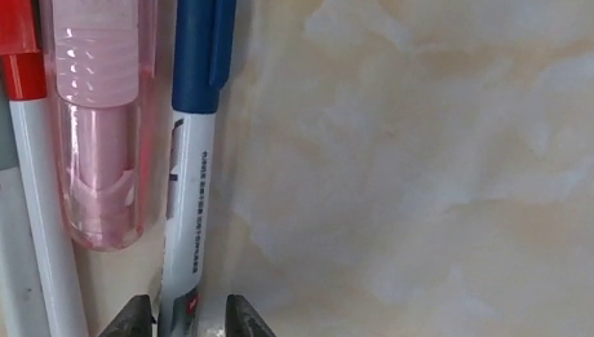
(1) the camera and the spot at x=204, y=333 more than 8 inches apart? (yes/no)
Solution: No
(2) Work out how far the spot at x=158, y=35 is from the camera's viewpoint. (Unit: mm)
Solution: Around 132 millimetres
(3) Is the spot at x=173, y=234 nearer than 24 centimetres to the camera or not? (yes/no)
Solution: Yes
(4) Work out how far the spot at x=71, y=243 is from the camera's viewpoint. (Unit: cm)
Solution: Around 13.5 centimetres
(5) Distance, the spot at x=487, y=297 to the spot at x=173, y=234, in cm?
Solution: Around 8.4 centimetres
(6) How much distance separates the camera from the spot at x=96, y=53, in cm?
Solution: Around 12.0 centimetres
